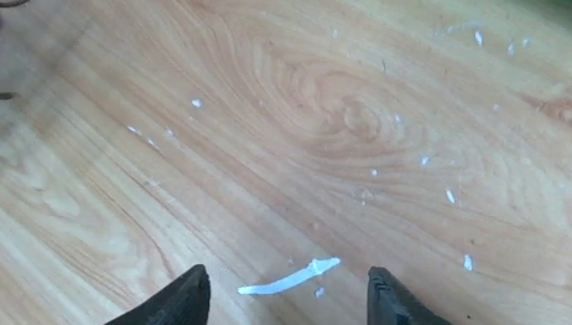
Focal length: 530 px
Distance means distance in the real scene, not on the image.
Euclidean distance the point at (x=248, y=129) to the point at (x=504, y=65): 8.7 cm
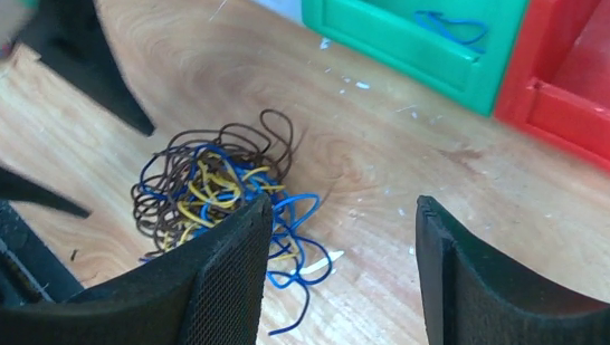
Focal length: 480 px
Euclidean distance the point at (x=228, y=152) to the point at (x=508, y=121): 16.6 cm
